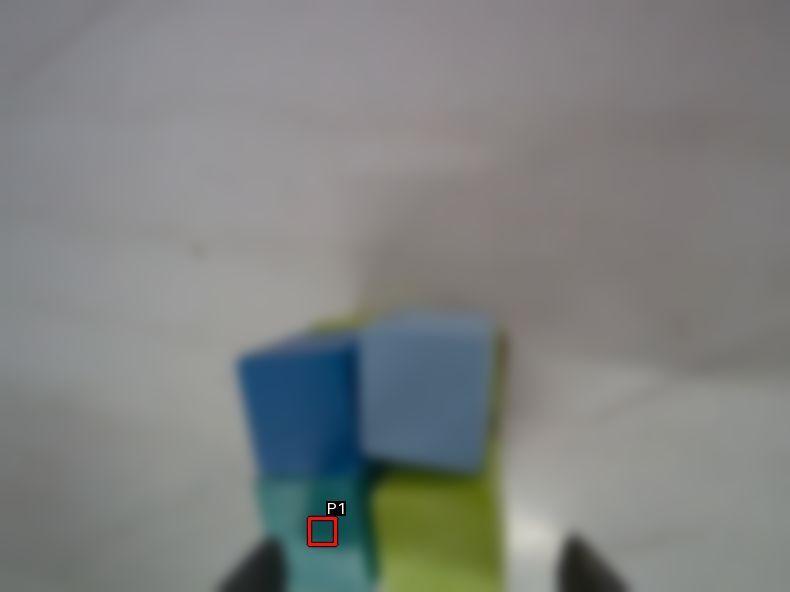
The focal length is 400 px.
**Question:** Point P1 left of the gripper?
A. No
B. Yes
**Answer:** B

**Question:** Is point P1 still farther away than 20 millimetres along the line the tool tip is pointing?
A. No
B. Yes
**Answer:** A

